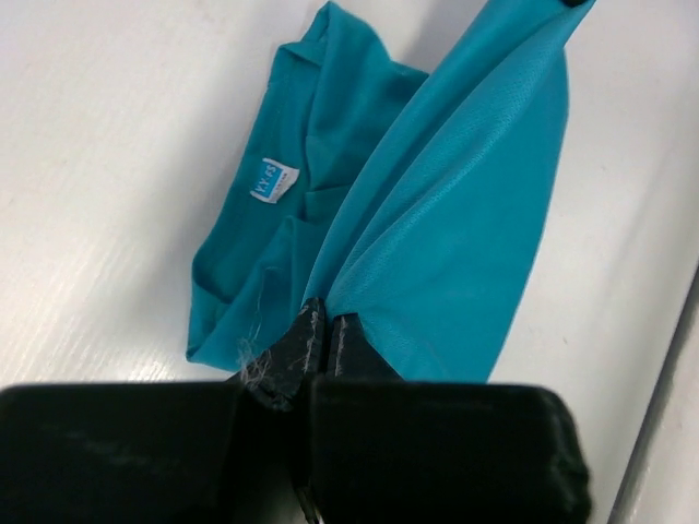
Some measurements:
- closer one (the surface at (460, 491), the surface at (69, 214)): The surface at (460, 491).
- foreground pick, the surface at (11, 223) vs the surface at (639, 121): The surface at (11, 223).
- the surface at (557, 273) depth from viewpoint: 33.4 cm.
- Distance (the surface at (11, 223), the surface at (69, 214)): 2.7 cm.
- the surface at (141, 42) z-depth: 23.9 cm.
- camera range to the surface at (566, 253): 33.7 cm.
